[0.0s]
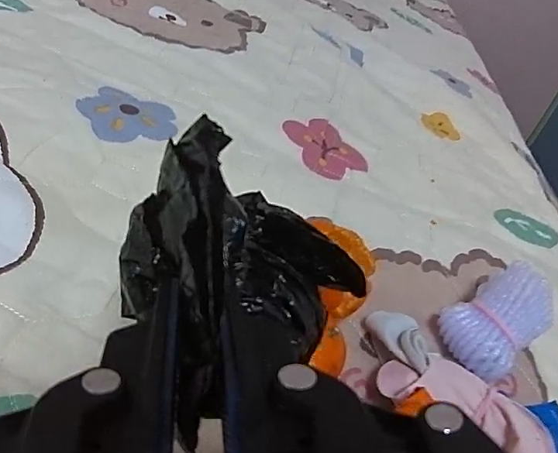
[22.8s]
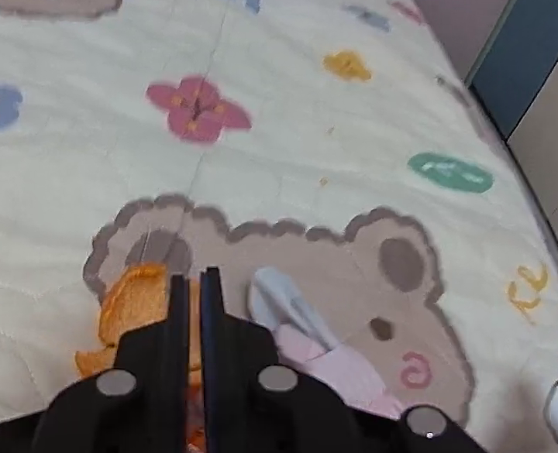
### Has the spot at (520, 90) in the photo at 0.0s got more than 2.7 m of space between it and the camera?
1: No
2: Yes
1: No

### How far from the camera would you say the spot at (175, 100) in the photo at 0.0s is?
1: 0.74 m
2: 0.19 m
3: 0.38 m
3: 0.38 m

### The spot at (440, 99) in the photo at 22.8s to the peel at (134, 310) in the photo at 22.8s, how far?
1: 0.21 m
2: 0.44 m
2: 0.44 m

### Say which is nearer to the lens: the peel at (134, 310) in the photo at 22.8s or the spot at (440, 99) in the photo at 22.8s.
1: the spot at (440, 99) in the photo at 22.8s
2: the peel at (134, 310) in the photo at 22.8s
2: the peel at (134, 310) in the photo at 22.8s

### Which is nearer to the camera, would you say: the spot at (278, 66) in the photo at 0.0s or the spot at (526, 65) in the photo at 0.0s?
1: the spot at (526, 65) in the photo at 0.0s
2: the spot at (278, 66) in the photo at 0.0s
2: the spot at (278, 66) in the photo at 0.0s

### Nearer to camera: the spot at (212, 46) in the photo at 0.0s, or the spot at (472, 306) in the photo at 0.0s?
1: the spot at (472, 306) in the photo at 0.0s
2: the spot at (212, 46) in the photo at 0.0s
1: the spot at (472, 306) in the photo at 0.0s

